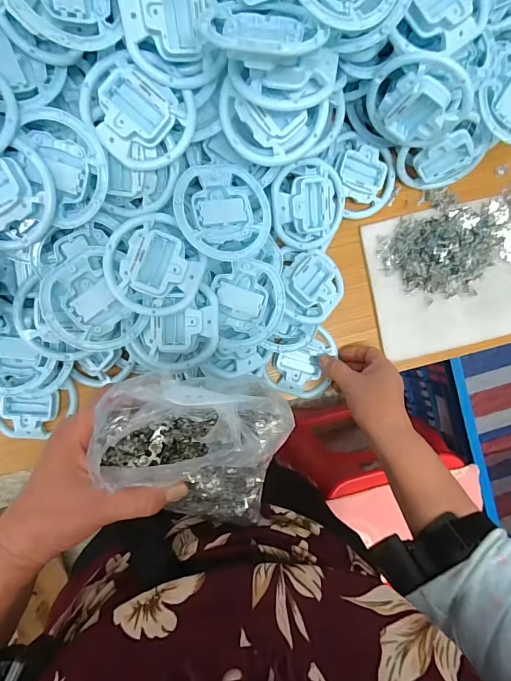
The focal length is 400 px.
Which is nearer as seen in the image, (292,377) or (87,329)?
(87,329)

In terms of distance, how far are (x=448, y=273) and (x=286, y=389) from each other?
25.6 cm

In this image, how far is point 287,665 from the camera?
0.19 m

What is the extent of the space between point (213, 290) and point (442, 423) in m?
0.88

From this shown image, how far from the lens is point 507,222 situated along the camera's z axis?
0.54m

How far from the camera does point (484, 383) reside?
1316 mm

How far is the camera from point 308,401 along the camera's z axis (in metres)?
1.31

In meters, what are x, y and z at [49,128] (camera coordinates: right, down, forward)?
(-0.210, -0.215, 0.402)

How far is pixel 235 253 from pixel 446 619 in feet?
1.25

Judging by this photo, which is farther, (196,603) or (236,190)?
(236,190)

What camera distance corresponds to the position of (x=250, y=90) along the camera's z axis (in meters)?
0.36

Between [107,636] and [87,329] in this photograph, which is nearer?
[107,636]

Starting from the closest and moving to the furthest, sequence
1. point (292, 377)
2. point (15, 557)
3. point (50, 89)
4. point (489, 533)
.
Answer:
point (15, 557) < point (489, 533) < point (50, 89) < point (292, 377)

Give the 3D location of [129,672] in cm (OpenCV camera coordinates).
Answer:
(-6.5, 17.1, 20.4)

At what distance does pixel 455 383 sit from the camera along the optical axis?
0.90 meters

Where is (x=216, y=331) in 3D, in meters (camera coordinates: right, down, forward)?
(-0.044, -0.010, 0.437)

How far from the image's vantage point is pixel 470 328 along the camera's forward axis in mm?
557

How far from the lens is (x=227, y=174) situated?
0.42m

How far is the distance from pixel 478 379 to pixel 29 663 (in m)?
1.38

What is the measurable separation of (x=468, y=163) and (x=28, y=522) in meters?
0.58

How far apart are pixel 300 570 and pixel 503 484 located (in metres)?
1.21

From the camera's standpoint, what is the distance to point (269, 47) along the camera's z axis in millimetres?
305

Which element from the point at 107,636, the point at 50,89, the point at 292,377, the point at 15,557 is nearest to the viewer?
the point at 107,636
